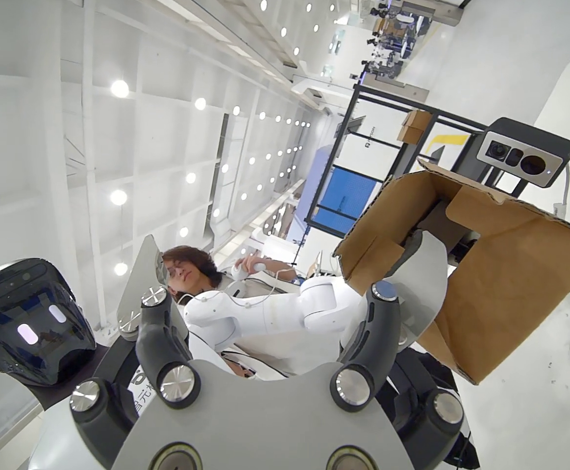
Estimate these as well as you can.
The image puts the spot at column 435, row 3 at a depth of 2.74m.
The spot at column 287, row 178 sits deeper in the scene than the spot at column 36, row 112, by 4.25m.
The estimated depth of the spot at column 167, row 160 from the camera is 3.71m.
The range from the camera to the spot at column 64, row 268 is 2.86m.
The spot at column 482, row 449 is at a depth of 0.31m.
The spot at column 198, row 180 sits 4.39m from the camera.
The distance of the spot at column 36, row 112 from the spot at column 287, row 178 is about 5.01m.
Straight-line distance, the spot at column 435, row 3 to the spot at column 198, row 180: 4.55m.
